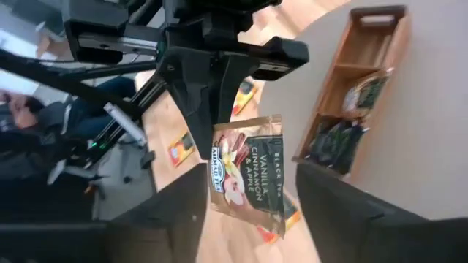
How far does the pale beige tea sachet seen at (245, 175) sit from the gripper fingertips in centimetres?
3.5 cm
